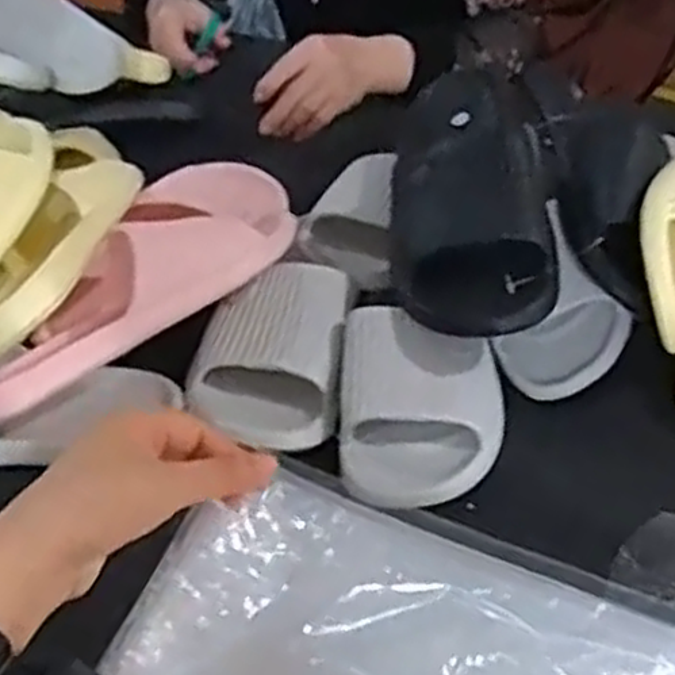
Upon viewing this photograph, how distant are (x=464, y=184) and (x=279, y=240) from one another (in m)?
0.144

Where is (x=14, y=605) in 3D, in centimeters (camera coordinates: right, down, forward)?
(-13.1, 10.9, 40.1)

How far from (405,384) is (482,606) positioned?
0.202 meters

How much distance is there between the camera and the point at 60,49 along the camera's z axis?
3.147 ft

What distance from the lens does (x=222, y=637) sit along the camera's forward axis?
18.86 inches

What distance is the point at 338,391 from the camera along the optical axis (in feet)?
2.186

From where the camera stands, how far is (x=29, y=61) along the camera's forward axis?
0.932 m

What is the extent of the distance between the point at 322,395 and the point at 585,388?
0.611 feet

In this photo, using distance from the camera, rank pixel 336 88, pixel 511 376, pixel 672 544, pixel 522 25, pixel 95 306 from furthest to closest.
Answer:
1. pixel 522 25
2. pixel 336 88
3. pixel 95 306
4. pixel 511 376
5. pixel 672 544

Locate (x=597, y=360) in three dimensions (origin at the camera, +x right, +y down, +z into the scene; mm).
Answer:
(186, 17, 677)

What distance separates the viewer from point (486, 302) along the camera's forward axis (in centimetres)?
64.2

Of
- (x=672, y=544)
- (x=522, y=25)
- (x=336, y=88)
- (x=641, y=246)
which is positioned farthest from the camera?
(x=522, y=25)

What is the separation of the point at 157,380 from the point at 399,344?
0.177 metres

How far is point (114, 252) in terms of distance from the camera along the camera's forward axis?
77.6cm

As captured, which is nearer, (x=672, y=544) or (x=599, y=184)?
(x=672, y=544)

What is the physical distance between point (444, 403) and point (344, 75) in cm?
45.7

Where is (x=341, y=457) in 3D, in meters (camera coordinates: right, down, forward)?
(0.003, 0.081, 0.646)

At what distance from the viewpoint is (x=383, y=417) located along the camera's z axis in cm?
64.1

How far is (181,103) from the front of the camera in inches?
42.39

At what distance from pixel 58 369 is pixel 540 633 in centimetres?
37.8

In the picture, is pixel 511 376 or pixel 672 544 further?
pixel 511 376

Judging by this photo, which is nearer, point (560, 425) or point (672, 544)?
point (672, 544)

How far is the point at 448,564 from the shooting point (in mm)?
500
